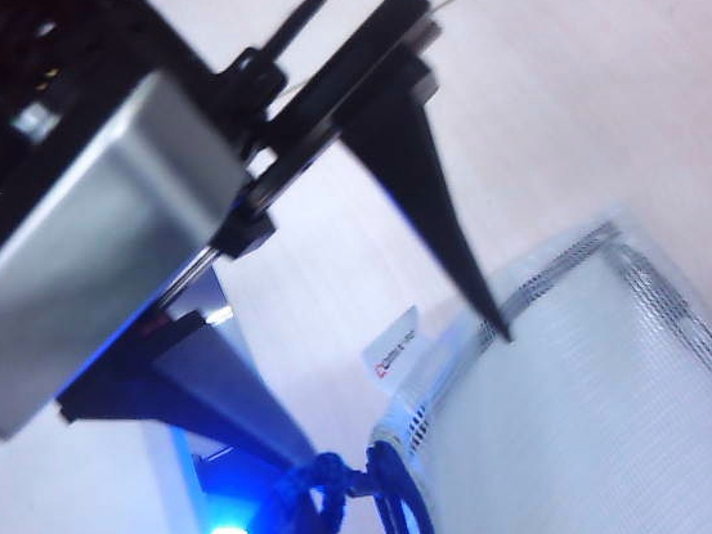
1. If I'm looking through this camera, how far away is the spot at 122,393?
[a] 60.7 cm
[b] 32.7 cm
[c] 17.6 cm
[c] 17.6 cm
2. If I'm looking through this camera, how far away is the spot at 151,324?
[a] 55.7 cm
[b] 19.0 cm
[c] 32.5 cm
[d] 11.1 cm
[b] 19.0 cm
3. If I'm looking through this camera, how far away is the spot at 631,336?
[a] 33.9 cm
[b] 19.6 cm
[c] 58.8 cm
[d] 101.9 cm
[a] 33.9 cm
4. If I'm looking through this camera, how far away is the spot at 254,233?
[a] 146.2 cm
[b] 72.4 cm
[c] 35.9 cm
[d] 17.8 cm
[d] 17.8 cm
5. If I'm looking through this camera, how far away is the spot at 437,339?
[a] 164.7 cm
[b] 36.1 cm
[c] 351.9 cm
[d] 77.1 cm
[b] 36.1 cm
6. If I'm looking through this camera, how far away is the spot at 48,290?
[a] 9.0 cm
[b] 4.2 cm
[a] 9.0 cm
